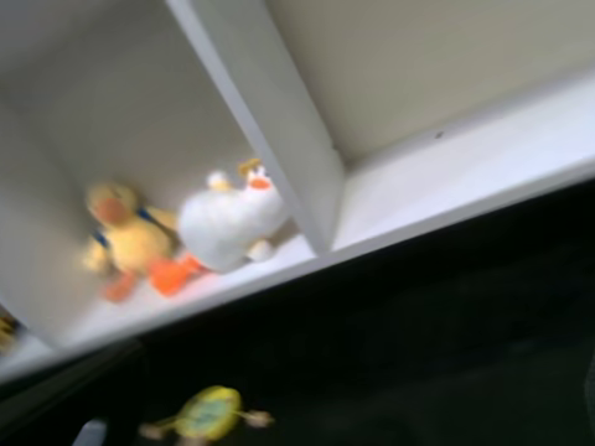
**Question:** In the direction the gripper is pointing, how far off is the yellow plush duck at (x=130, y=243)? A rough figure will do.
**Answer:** 32 centimeters

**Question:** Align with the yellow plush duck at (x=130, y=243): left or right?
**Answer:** Left

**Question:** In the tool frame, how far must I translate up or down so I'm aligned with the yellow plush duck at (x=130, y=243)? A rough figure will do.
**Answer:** 16 centimeters down

